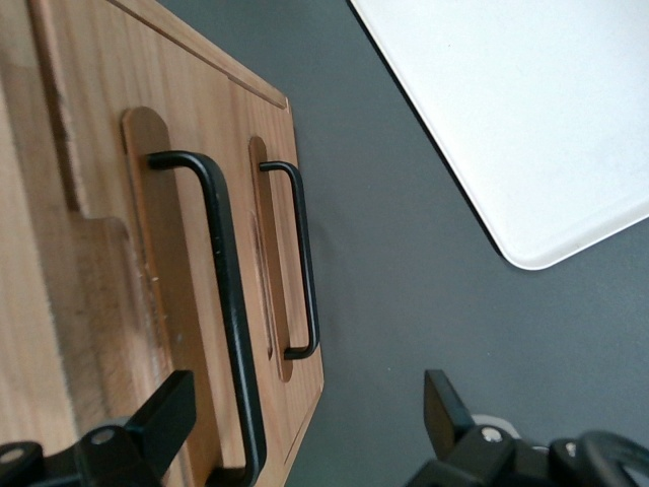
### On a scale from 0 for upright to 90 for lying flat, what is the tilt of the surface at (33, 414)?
84°

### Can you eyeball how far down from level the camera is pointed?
75°

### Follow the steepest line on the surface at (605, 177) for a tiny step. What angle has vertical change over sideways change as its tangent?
1°

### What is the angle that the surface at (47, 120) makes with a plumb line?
6°

